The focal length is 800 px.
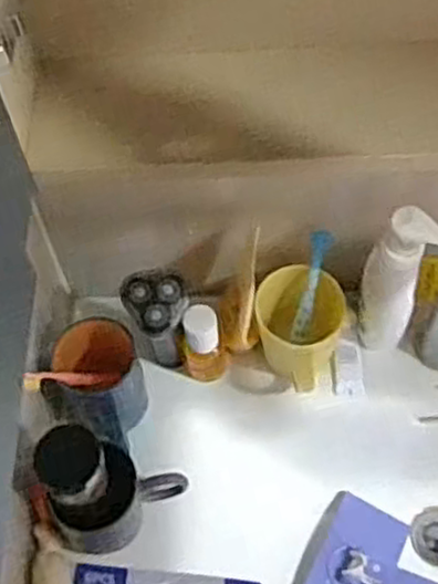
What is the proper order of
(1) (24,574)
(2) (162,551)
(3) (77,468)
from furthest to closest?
(2) (162,551) > (1) (24,574) > (3) (77,468)

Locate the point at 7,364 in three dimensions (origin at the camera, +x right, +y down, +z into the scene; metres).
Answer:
(-0.104, 0.035, 0.390)

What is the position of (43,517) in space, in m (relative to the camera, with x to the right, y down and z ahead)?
(-0.158, 0.202, 0.723)

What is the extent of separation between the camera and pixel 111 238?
919mm

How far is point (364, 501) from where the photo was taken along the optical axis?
0.902m

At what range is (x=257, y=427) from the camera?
872 millimetres

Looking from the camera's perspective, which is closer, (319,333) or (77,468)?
(77,468)

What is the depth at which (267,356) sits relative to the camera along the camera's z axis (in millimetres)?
834

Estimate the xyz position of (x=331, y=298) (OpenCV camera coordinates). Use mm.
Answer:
(110, 6, 787)

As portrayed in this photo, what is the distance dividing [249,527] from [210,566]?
0.062 meters

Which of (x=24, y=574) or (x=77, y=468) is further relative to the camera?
(x=24, y=574)

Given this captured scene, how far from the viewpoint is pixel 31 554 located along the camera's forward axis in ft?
2.301

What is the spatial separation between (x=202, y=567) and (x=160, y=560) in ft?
0.166

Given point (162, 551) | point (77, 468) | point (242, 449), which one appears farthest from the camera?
point (242, 449)

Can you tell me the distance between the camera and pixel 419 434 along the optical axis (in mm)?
911

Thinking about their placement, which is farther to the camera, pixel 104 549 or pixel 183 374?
pixel 183 374

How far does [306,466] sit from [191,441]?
14.5 centimetres

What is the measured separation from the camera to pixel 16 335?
410mm

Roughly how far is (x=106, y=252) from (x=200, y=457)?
0.850ft

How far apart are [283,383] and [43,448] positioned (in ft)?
1.007

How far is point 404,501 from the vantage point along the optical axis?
90.6 cm

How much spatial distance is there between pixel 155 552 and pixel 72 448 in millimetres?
211

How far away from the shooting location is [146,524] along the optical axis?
30.27 inches
